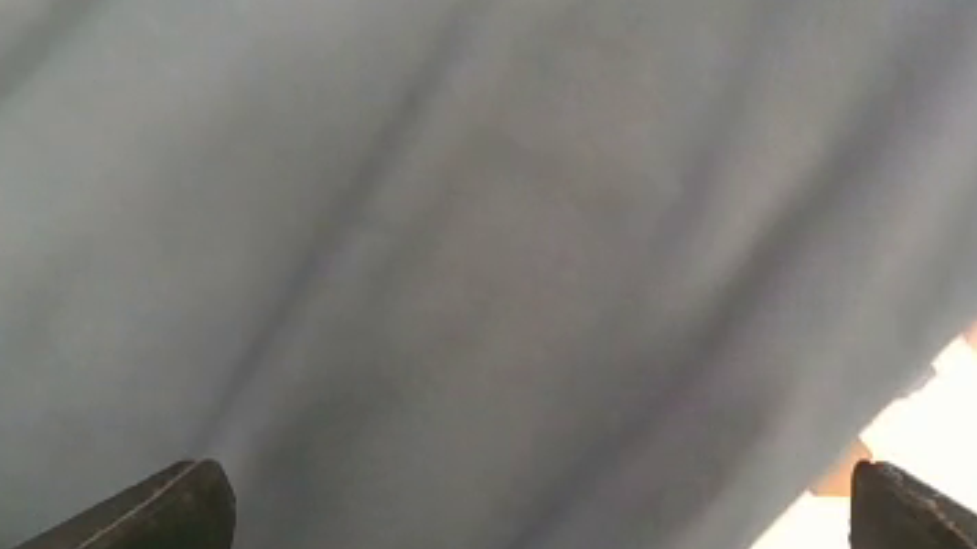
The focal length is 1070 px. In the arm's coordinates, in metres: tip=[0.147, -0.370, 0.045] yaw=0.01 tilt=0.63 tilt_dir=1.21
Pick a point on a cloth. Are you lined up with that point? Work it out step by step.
Cloth: at (456, 86)
Spot straight below the gripper: (492, 403)
Offset right in the picture ≈ -0.004 m
Offset up in the picture ≈ 0.052 m
Picture right, in the arm's axes = (cos(yaw), sin(yaw)) = (cos(0.01), sin(0.01)) = (1.000, 0.010)
Picture up, in the arm's axes = (-sin(yaw), cos(yaw)) = (-0.010, 1.000)
Move = offset right × picture right + offset up × picture up = -0.004 × (1.000, 0.010) + 0.052 × (-0.010, 1.000) = (-0.005, 0.052) m
Goal = tip + move = (0.147, -0.370) + (-0.005, 0.052) = (0.142, -0.318) m
Distance to move = √((-0.005)² + 0.052²) = 0.052 m
Lined up (within 0.02 m)? 0.052 ≥ 0.02, so no
